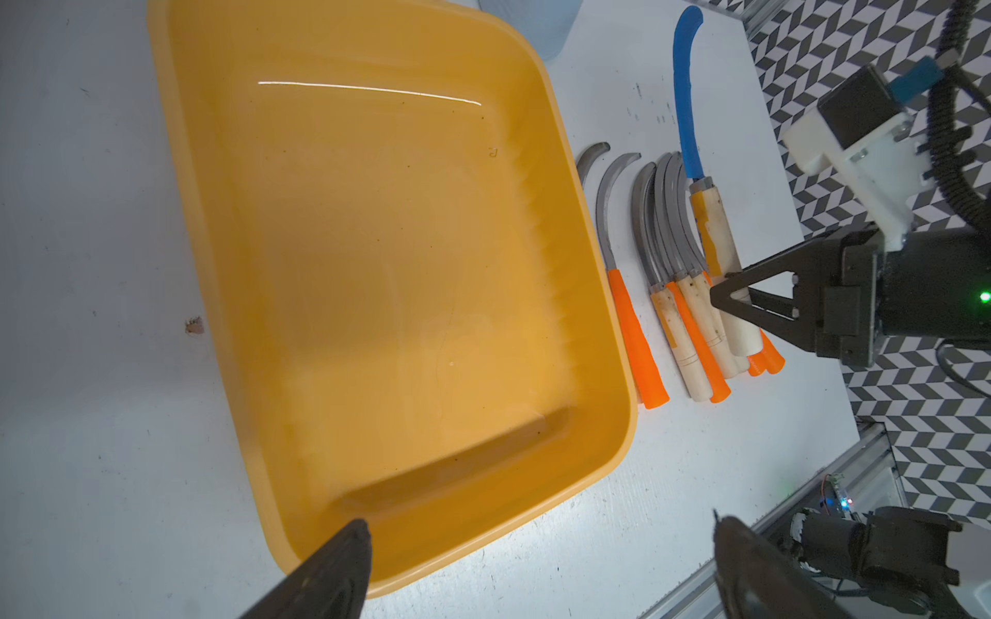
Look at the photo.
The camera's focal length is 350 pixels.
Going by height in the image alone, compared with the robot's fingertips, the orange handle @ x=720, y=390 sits higher.
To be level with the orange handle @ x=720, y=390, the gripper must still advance 26.0 cm.
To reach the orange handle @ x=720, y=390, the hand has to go right.
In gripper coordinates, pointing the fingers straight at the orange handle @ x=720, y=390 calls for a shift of 23.5 cm right and 15.4 cm down.
